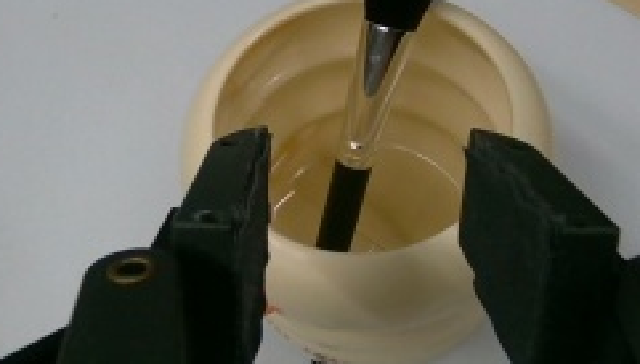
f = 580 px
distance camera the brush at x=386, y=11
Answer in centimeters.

That's 15.3 cm.

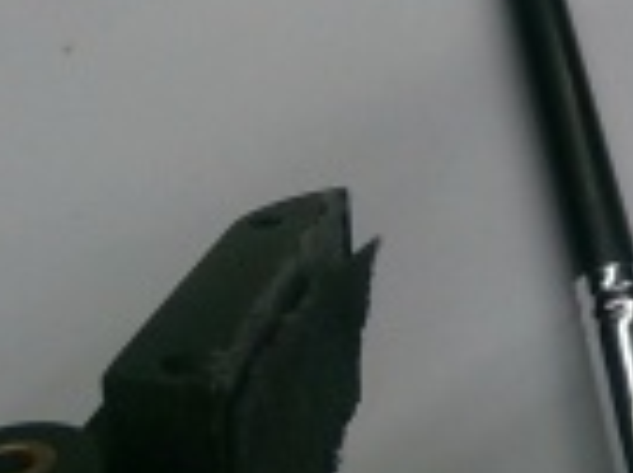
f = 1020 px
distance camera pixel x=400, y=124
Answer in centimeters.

That's 19.4 cm.

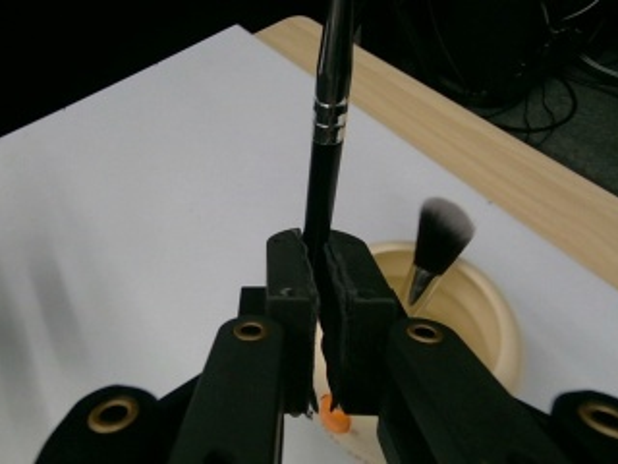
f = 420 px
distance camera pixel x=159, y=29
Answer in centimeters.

That's 60.2 cm.

